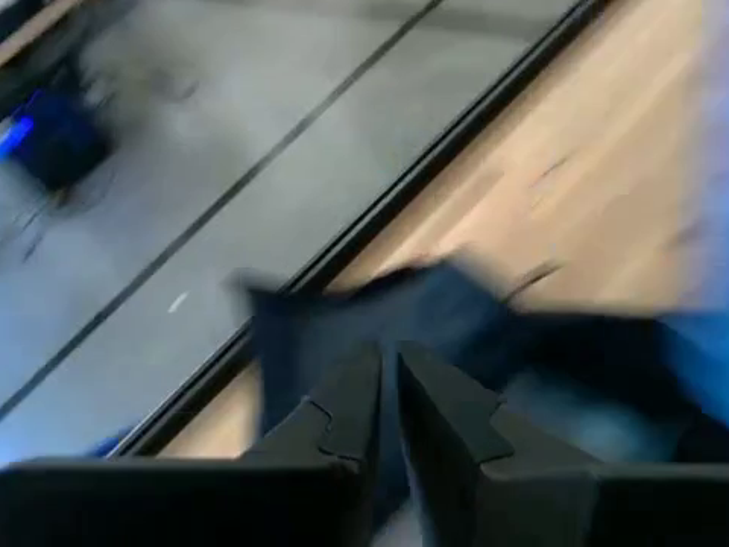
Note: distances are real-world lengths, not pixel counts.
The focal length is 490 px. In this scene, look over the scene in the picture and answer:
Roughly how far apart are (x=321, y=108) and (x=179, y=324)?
1.24m

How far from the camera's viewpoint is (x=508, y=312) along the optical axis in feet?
1.14

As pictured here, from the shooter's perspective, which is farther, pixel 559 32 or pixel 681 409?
pixel 559 32

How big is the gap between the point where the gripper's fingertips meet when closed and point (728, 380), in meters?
0.25

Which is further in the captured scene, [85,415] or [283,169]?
[283,169]

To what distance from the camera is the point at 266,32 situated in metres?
3.13

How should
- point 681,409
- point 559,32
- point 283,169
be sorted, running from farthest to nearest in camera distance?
point 283,169 > point 559,32 > point 681,409

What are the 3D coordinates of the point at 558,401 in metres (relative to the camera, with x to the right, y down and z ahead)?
(0.116, 0.077, 0.301)

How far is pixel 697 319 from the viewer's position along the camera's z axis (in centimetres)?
30.0

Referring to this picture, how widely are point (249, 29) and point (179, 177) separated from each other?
132.4 centimetres

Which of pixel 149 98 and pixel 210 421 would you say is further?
pixel 149 98

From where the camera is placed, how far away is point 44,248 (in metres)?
2.67

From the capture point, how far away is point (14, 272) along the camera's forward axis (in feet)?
8.69

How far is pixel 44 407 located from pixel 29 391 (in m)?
0.16

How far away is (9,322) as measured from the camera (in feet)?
7.80

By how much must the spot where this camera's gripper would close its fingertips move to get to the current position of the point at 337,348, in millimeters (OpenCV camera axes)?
(-27, 40, 286)

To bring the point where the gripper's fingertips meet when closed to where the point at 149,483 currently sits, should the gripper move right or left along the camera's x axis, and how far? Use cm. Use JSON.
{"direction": "left", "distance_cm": 1.9}

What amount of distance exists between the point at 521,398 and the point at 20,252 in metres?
3.22

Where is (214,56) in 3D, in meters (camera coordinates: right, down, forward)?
(-0.998, -1.439, 3.225)

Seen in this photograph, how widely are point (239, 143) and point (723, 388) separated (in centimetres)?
250.5

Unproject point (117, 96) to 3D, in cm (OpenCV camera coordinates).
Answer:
(-177.8, -127.3, 344.7)

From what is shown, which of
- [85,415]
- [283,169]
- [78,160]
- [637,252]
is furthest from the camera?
[78,160]

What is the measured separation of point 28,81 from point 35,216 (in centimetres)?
79.5

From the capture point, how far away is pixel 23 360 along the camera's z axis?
7.097ft

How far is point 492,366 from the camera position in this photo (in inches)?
12.89

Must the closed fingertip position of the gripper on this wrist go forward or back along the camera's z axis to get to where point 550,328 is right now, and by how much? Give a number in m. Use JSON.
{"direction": "forward", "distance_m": 0.215}

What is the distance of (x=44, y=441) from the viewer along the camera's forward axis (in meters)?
1.83
